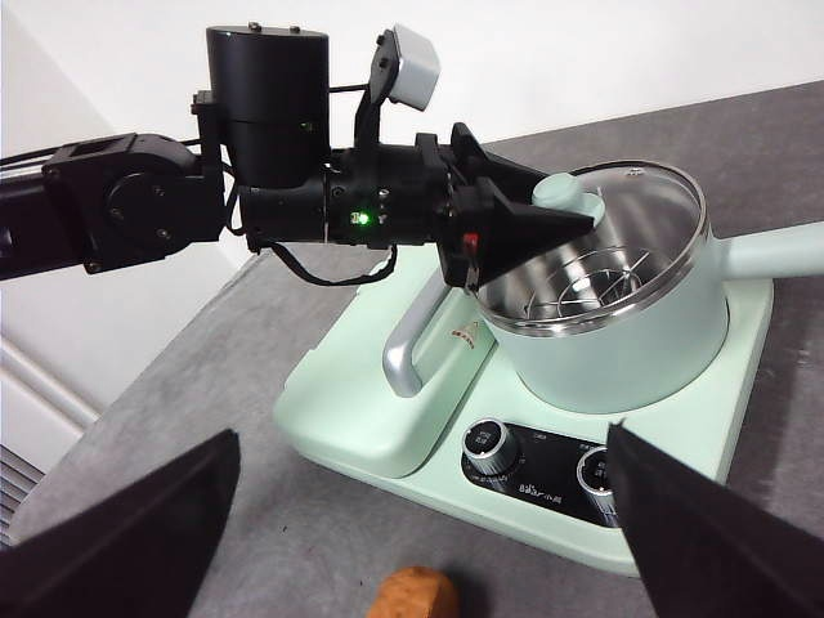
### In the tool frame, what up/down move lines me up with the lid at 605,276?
Move 5.3 centimetres down.

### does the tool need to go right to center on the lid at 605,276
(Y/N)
Y

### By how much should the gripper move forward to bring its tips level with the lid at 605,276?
27.6 centimetres ahead.

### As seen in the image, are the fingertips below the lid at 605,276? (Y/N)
Y.

